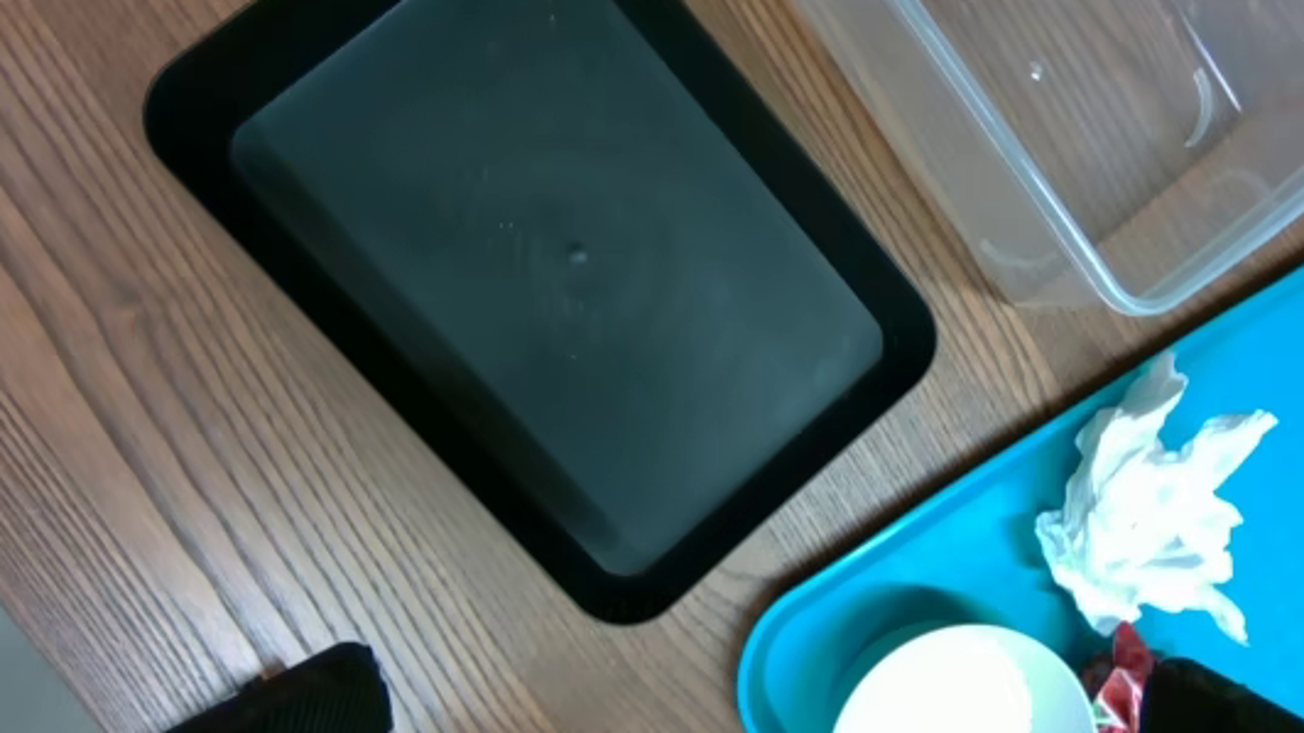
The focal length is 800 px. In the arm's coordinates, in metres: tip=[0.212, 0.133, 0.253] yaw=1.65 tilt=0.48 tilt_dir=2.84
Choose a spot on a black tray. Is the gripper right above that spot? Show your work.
Black tray: at (513, 185)
Going straight down, the gripper lands at: (652, 473)
Offset right in the image: about -0.060 m
Offset up in the image: about 0.123 m
Image right, in the arm's axes = (cos(yaw), sin(yaw)) = (cos(1.65), sin(1.65)) = (-0.079, 0.997)
Image up, in the arm's axes = (-sin(yaw), cos(yaw)) = (-0.997, -0.079)
Move = offset right * image right + offset up * image up = -0.060 * (-0.079, 0.997) + 0.123 * (-0.997, -0.079) = (-0.118, -0.070) m
New position = tip + move = (0.212, 0.133) + (-0.118, -0.070) = (0.094, 0.063) m
Length of the move = sqrt((-0.118)^2 + (-0.070)^2) = 0.137 m
Lined up (within 0.02 m)? 0.137 >= 0.02, so no
